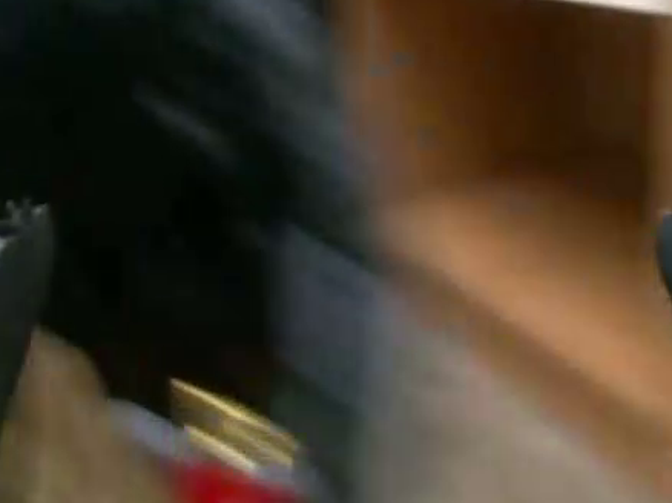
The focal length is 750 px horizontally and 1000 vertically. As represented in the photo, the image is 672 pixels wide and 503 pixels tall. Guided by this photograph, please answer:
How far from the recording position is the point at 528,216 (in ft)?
2.517

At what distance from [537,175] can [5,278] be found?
0.780m

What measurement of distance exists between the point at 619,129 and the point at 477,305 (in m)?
0.320

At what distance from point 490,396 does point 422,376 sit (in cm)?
6.7

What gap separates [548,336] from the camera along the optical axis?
0.605 metres

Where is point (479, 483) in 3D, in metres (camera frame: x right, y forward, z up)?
(0.111, 0.591, -0.136)

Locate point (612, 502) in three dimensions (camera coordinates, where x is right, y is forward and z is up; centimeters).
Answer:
(20.3, 56.0, -13.8)

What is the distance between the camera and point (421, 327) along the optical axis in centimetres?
76.2

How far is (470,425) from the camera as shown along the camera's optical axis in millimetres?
644

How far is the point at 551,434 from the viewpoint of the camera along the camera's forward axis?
2.036 ft

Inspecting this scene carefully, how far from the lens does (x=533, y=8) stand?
85.3 cm

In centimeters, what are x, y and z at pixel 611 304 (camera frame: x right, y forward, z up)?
(22.5, 62.5, -3.2)

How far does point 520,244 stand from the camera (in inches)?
28.58

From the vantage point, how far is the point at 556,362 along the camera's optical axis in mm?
602

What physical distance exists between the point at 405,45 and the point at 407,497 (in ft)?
1.173

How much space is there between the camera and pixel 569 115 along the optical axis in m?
0.917
